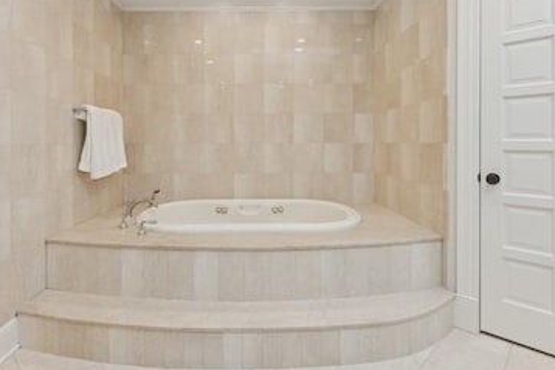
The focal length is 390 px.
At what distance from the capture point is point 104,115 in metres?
2.71

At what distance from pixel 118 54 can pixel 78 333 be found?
2.35 meters

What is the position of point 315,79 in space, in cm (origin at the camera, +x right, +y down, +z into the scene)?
(34, -98, 345)

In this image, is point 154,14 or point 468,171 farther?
point 154,14

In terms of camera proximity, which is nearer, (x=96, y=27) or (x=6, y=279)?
(x=6, y=279)

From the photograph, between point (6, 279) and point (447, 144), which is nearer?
point (6, 279)

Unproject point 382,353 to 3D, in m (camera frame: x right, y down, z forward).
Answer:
(0.50, 0.80, 1.98)

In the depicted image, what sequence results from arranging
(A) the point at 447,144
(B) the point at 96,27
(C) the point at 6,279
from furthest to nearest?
1. (B) the point at 96,27
2. (A) the point at 447,144
3. (C) the point at 6,279

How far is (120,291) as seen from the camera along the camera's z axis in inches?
84.3

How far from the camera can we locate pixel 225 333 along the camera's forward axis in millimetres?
1881

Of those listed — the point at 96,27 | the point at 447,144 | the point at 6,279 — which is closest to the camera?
the point at 6,279

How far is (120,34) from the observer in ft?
10.7

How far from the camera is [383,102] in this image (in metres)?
3.25

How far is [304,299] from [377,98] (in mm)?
1989

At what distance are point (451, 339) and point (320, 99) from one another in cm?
212

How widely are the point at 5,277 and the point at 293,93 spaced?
8.27 feet

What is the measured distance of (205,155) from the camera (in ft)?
11.4

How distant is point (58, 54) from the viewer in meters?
2.24

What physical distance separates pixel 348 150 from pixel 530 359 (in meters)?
2.00

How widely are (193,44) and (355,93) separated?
1.54m

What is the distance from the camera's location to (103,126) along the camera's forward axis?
2.70m

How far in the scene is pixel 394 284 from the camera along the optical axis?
2.27 metres

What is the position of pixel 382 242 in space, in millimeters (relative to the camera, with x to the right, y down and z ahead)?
(577, 305, 2236)
